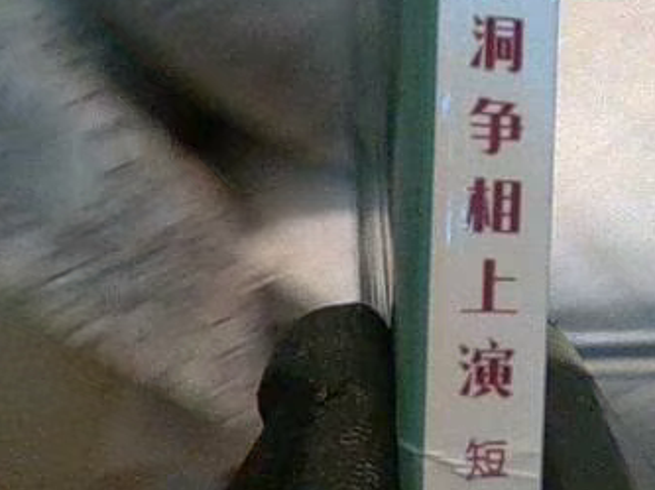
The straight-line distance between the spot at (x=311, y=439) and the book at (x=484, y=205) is 1.0 inches.
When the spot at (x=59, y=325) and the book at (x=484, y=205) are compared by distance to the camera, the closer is the book at (x=484, y=205).
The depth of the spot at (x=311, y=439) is 2.6 inches.
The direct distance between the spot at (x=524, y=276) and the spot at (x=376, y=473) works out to 0.8 inches.
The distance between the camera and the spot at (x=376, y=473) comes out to 2.5 inches.
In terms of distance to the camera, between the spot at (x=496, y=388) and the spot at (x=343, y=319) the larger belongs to the spot at (x=343, y=319).
